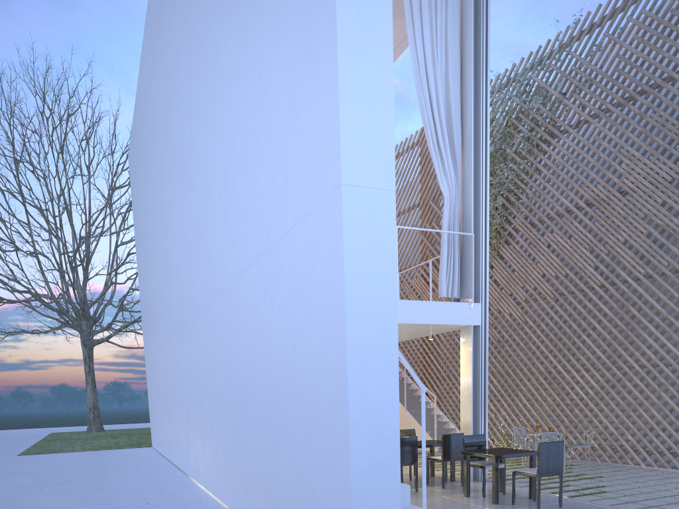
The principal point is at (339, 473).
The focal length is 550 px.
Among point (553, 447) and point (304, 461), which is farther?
point (553, 447)

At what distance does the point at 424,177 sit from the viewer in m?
7.19

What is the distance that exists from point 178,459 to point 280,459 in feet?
12.0

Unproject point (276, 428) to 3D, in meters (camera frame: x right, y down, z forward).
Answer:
(-0.29, -0.21, 2.54)

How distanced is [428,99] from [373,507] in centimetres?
352

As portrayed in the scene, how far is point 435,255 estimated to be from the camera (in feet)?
23.5

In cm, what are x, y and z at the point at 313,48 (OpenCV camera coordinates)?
(-9, -140, 179)

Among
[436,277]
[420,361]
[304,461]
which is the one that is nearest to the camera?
[304,461]

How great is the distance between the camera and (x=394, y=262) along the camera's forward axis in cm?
179

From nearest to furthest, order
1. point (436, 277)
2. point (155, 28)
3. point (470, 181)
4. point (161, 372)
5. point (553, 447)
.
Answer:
point (553, 447)
point (470, 181)
point (155, 28)
point (161, 372)
point (436, 277)

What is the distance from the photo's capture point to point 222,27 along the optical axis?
2775 millimetres

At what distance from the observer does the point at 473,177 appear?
4.03 metres

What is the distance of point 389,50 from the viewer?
5.58 feet

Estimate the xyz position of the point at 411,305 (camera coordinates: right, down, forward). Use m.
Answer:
(0.52, -1.22, 3.95)

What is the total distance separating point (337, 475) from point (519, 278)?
4.96 m

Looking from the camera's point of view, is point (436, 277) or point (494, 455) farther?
point (436, 277)

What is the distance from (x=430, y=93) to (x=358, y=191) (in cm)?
295

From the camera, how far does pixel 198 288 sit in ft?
13.1

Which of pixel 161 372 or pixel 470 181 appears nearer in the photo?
pixel 470 181

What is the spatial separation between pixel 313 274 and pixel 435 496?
2.21 meters

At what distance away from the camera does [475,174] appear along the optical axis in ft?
13.5

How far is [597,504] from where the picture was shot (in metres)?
3.43

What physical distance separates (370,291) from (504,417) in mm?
7010
